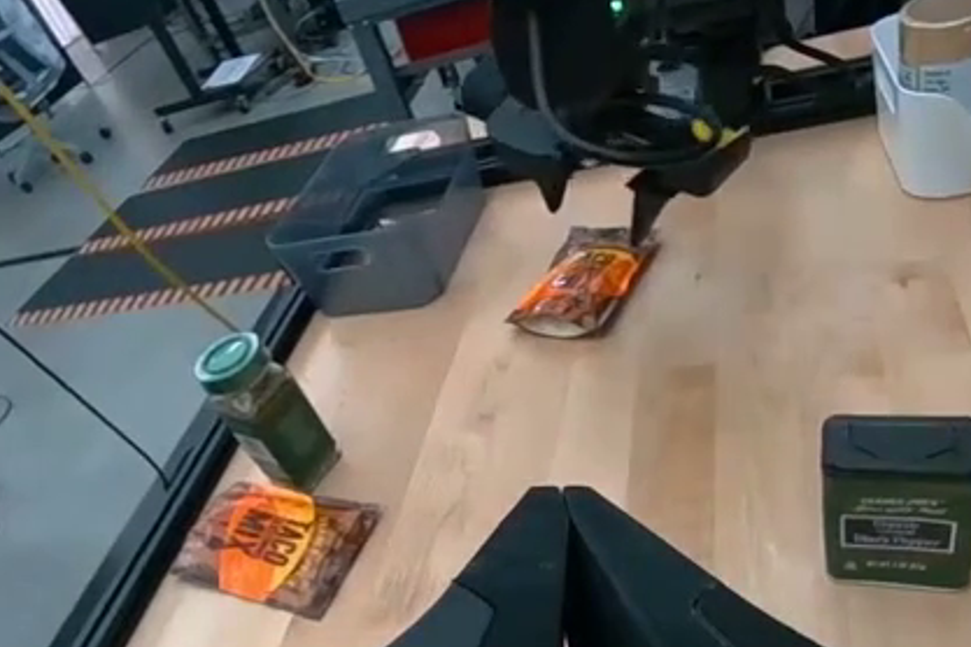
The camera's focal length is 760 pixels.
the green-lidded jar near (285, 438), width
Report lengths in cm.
Probably around 4.9 cm.

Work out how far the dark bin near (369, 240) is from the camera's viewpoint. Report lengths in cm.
Its depth is about 59.7 cm.

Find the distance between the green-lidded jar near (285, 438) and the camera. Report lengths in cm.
About 48.4 cm from the camera.

